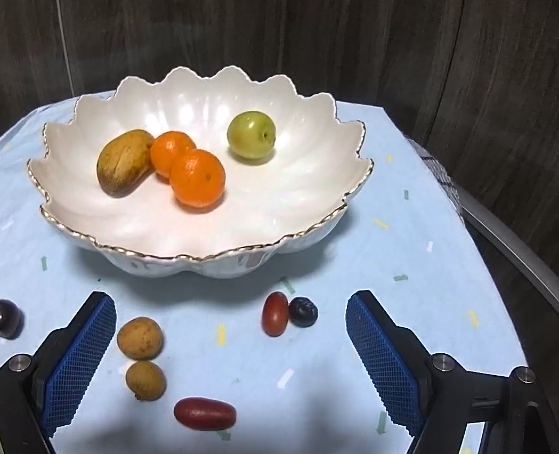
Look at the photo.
(1) What depth would a depth sensor at the camera report for the green fruit at [251, 135]?
a. 0.171 m
b. 0.300 m
c. 0.524 m
Solution: b.
(2) Say the depth of the bowl at [338, 162].
a. 0.132 m
b. 0.282 m
Solution: b.
(3) How far away from the viewer does the brown mango-like fruit at [124, 170] sit?
a. 0.260 m
b. 0.147 m
c. 0.047 m
d. 0.084 m
Solution: a.
(4) How far into the scene is the red oblong fruit at [275, 314], counting from the camera?
a. 0.019 m
b. 0.204 m
c. 0.093 m
d. 0.042 m
Solution: b.
(5) Depth estimate for the point at [83, 317], please.
a. 0.085 m
b. 0.121 m
Solution: a.
